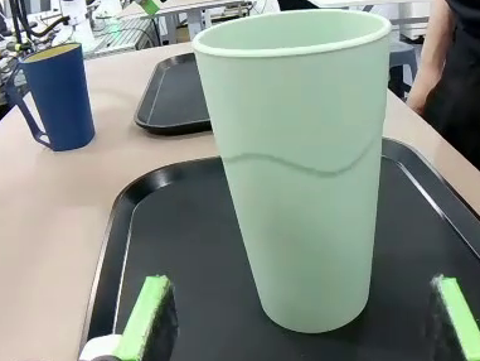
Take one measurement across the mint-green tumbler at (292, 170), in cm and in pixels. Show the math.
Real size ≈ 17.2 cm
Edge pixels: (292, 13), (292, 330)
Apparent size = 330 − 13 = 317 px
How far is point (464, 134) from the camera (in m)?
0.501
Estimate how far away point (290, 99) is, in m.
0.168
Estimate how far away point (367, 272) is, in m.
0.246
